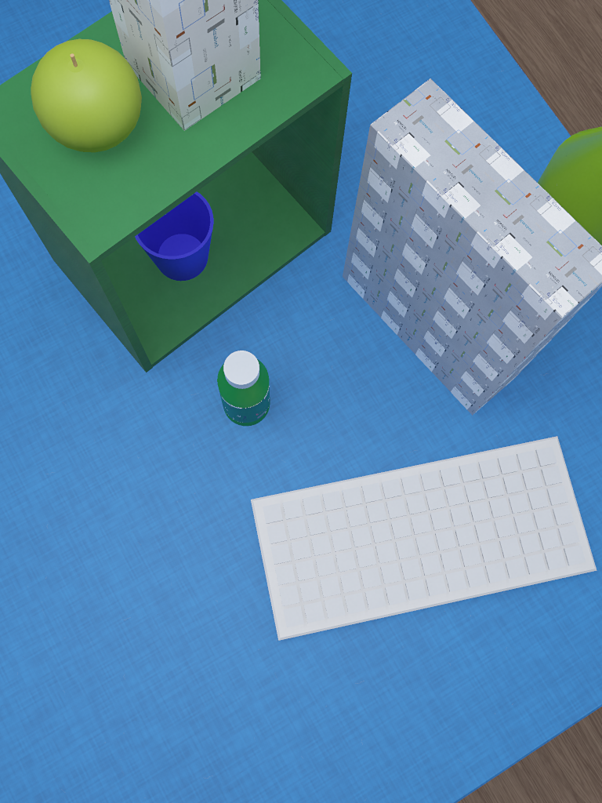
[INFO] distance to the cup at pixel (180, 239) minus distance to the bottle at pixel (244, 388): 136 mm.
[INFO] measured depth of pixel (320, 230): 875 mm.
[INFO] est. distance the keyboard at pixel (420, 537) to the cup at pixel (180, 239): 379 mm.
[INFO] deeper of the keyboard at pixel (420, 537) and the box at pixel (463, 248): The keyboard.
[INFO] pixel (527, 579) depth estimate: 785 mm.
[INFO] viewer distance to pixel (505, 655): 781 mm.
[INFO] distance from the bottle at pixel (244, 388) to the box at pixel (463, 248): 223 mm.
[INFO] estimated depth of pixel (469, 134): 606 mm.
